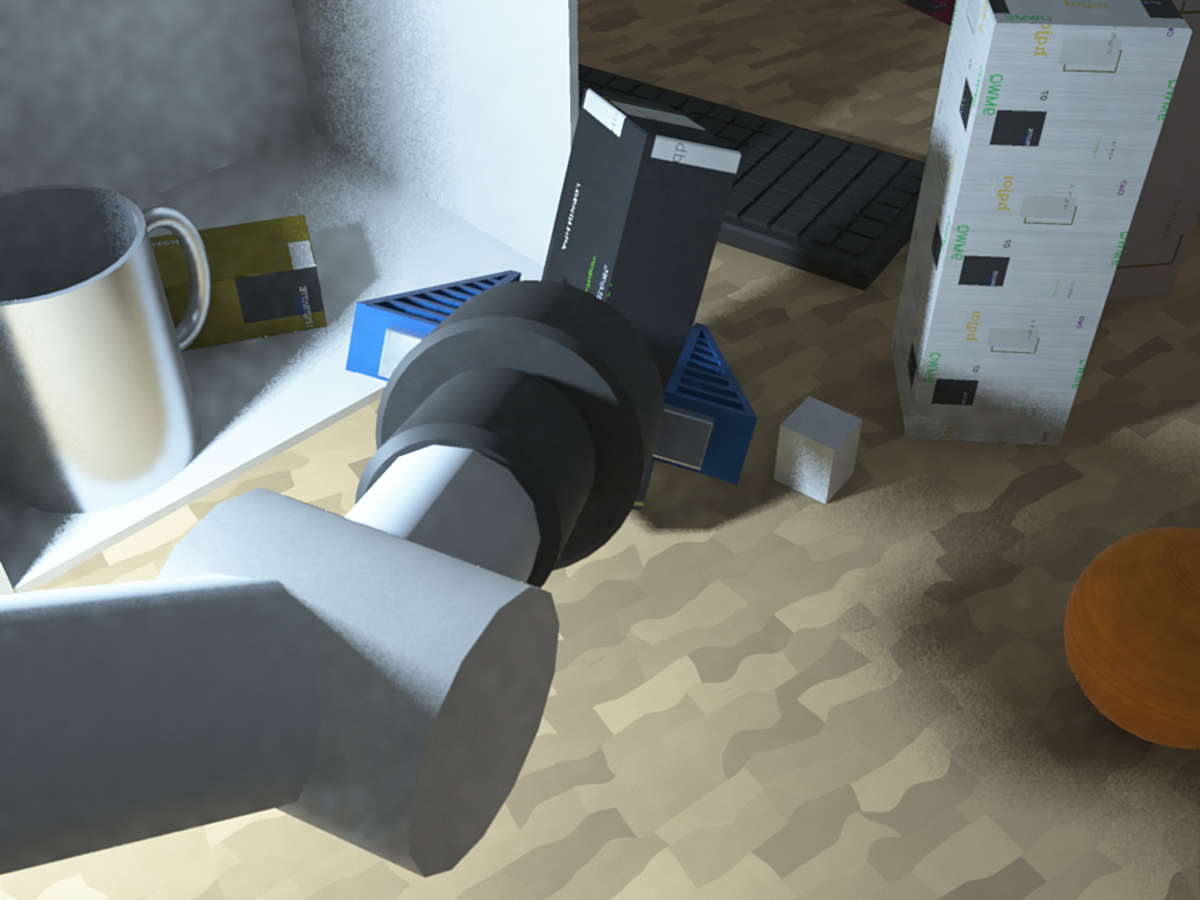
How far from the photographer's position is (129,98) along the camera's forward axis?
2.355 ft

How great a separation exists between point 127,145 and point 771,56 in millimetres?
448

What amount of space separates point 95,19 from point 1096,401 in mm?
558

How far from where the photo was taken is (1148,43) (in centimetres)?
46.7

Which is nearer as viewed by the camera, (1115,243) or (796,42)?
(1115,243)

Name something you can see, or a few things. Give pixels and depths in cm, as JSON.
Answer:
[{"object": "block", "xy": [817, 449], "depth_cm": 55.3}, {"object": "box", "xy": [1027, 208], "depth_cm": 51.5}]

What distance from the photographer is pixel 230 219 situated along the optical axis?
73.8 cm

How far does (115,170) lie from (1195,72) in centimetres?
57.8

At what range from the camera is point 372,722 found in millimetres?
215

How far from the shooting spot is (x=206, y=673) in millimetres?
206

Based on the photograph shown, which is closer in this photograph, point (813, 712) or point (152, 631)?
point (152, 631)

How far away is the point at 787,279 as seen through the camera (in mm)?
702

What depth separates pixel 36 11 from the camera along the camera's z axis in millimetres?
658

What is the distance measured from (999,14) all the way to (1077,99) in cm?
4.5

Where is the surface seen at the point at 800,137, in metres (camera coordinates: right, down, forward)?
(0.124, -0.194, 0.788)

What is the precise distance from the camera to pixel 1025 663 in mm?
502

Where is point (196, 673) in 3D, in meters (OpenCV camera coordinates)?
(-0.065, 0.036, 0.205)

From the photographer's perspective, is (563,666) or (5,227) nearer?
(563,666)
